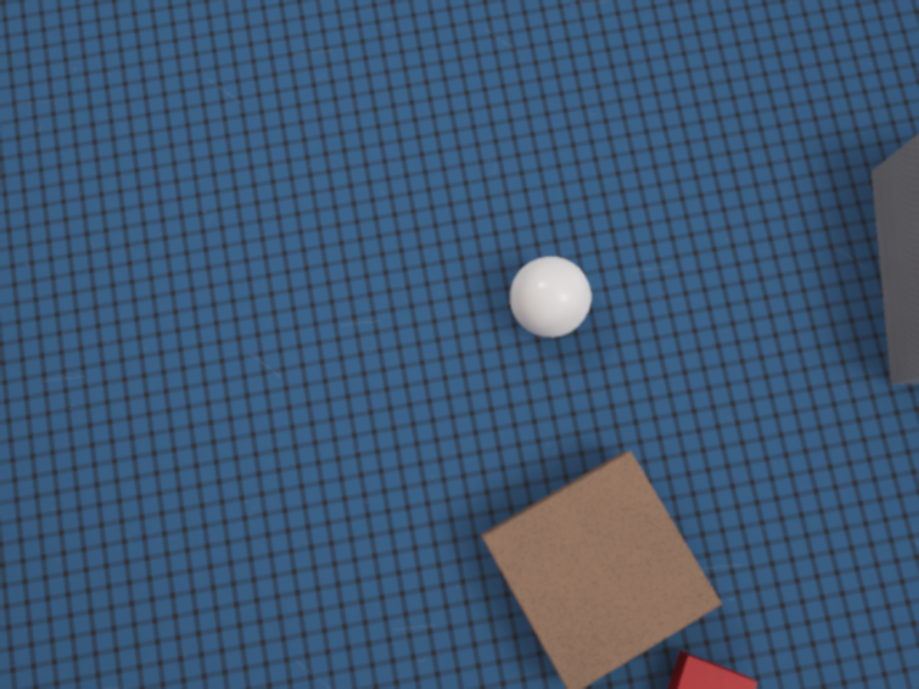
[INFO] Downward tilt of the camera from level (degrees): 80
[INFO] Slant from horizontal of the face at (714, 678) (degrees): 0
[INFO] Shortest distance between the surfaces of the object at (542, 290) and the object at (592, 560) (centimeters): 6
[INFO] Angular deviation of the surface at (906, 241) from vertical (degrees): 0
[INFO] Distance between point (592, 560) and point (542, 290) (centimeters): 13
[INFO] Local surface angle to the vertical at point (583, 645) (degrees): 90
